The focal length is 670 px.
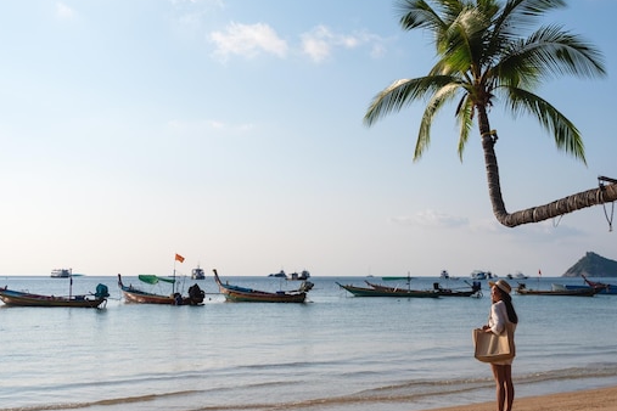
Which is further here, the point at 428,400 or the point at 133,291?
the point at 133,291

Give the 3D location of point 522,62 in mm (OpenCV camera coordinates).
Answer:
(3617, -2414, 11190)

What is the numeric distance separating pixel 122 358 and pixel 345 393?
12.8 m

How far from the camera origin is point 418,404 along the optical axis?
14.0 metres

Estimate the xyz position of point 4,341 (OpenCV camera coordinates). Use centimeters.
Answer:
(-1498, 668, 3309)

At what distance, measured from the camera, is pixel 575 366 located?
68.6ft

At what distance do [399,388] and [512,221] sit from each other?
7863mm

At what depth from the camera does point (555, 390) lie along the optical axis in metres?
15.3

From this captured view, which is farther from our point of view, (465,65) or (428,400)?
(428,400)

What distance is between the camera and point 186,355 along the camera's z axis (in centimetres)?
2654

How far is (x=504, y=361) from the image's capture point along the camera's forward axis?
884cm

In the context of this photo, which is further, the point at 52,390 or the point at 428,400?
the point at 52,390

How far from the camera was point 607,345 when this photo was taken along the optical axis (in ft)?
94.5

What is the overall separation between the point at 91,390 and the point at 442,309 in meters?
50.2

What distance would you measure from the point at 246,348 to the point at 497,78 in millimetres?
20441

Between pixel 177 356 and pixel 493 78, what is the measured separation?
62.0 ft

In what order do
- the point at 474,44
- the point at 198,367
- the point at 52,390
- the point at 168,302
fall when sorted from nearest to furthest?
the point at 474,44 → the point at 52,390 → the point at 198,367 → the point at 168,302

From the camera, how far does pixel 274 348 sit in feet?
95.0

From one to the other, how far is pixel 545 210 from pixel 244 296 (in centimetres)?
6337

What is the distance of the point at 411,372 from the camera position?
20244 mm

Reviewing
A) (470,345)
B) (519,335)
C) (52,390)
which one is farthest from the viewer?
(519,335)

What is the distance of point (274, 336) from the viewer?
35.3 m

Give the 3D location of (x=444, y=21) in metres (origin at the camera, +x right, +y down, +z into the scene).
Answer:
(2.49, -3.37, 12.13)
